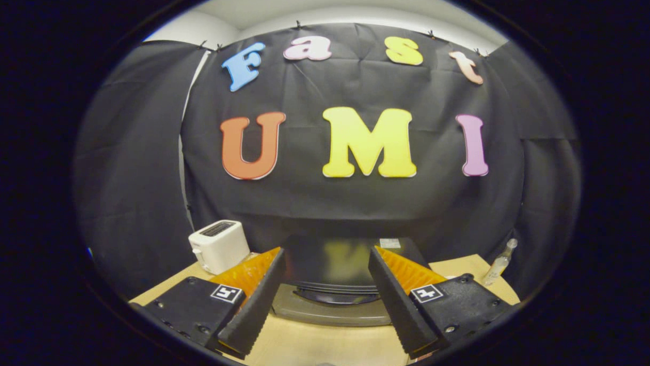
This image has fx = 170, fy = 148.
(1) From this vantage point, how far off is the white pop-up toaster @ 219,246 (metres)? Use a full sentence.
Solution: The distance from the camera to the white pop-up toaster @ 219,246 is 0.426 metres.
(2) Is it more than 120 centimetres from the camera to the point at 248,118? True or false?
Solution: False.
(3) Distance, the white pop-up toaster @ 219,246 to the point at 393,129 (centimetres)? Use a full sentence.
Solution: The white pop-up toaster @ 219,246 and the point at 393,129 sit about 76.5 centimetres from each other.
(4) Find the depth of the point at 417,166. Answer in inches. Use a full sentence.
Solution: The z-distance from the camera to the point at 417,166 is 22.8 inches.
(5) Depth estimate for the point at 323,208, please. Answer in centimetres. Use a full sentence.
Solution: The camera is separated from the point at 323,208 by 62.4 centimetres.
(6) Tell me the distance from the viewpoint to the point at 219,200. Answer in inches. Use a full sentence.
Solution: The distance from the camera to the point at 219,200 is 26.2 inches.
